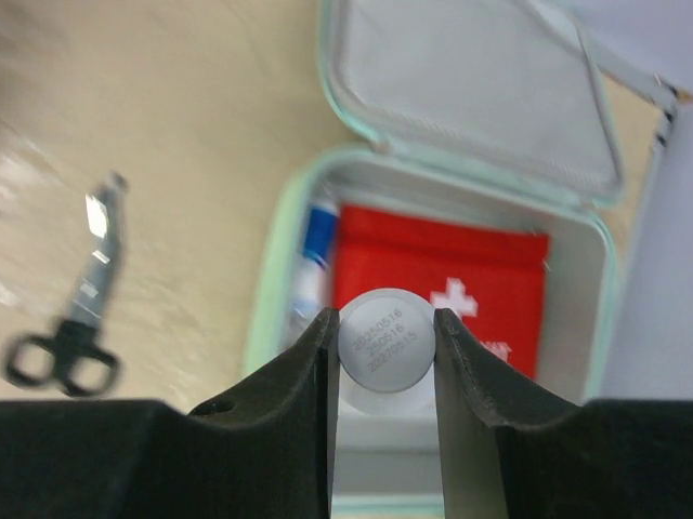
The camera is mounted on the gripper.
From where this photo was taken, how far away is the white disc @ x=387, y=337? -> Estimated at 12.4 cm.
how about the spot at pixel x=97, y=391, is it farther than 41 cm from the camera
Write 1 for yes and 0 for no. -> 0
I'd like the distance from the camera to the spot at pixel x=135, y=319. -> I'd say 33.0 cm.
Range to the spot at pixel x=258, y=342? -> Approximately 33.3 cm.
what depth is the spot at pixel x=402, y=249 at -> About 35.4 cm from the camera.
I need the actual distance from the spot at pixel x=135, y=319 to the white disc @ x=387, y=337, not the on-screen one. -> roughly 25.7 cm
